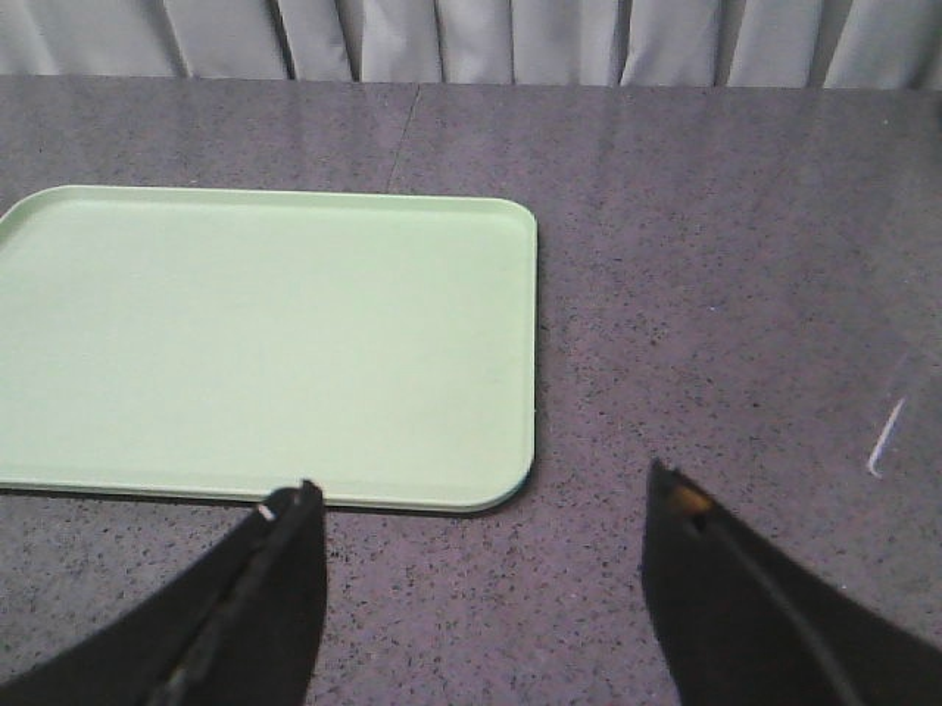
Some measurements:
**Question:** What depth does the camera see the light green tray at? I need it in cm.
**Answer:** 42.0 centimeters

